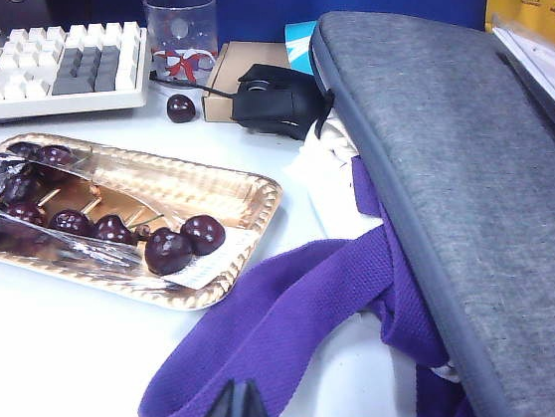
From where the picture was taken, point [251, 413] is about 84 millimetres away.
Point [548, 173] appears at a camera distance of 234 millimetres.
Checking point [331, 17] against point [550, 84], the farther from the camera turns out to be point [331, 17].
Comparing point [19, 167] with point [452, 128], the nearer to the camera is point [452, 128].
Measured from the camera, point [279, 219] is 326 millimetres away.
